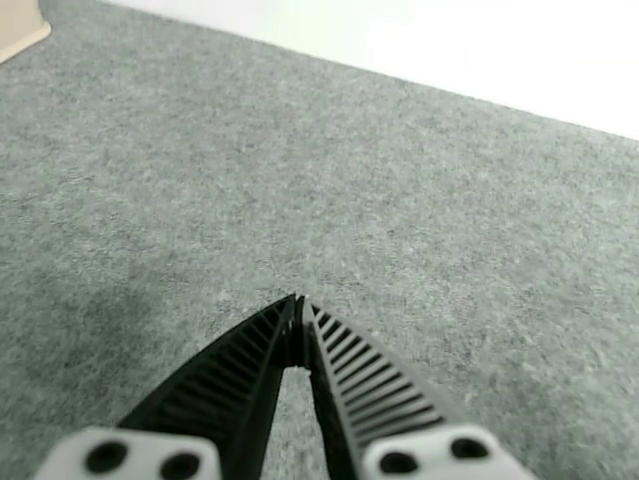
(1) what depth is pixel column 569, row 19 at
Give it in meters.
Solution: 0.396m
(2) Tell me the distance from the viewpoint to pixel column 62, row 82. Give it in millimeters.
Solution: 352mm
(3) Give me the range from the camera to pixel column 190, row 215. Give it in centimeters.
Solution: 30.1cm
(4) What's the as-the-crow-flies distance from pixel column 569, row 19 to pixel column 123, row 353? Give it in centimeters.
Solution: 43.9cm
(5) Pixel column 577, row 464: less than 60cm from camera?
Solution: yes
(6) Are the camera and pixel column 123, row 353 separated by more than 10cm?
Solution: yes
